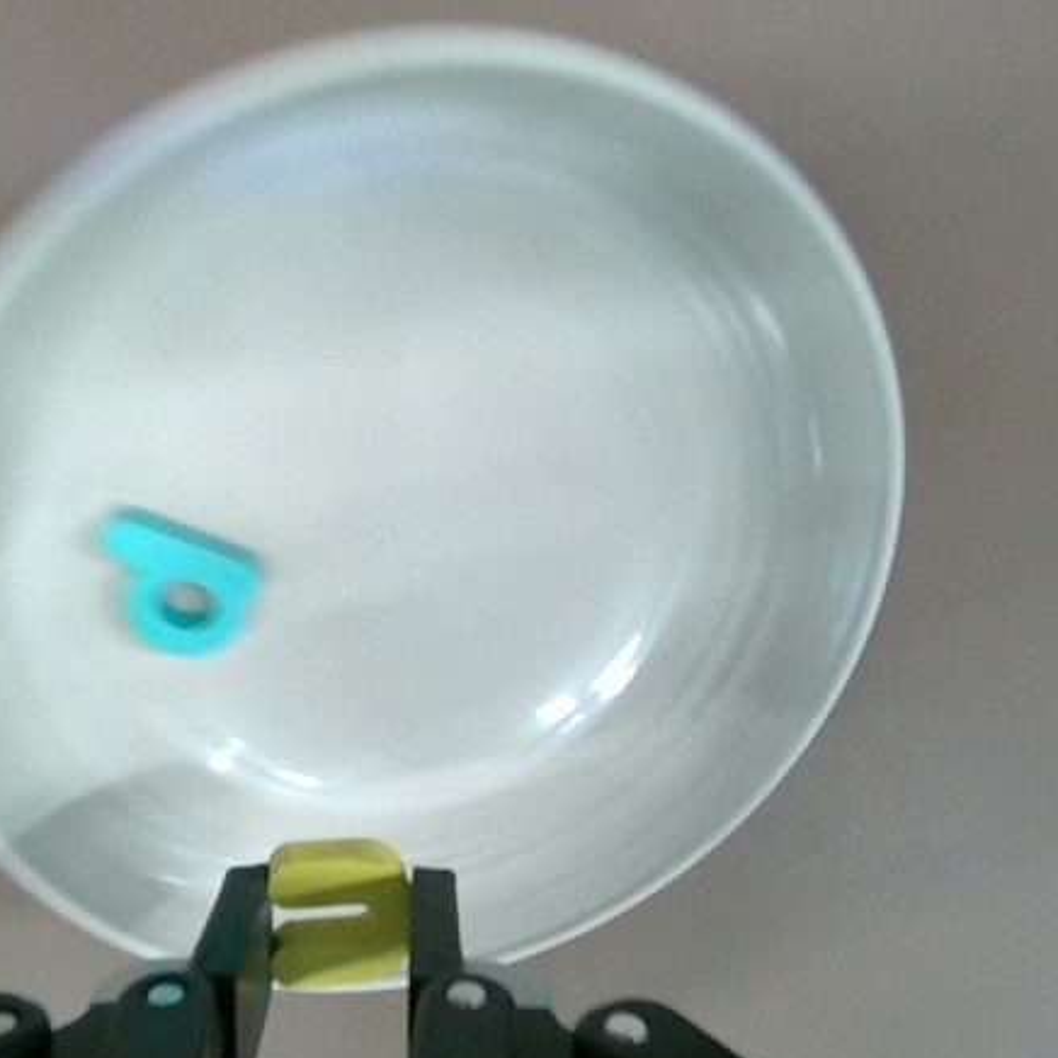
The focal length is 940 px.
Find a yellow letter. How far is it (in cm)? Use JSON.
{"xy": [345, 928], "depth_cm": 15.3}
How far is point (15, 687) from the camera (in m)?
0.18
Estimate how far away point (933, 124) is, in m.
0.19
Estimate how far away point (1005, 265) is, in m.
0.20
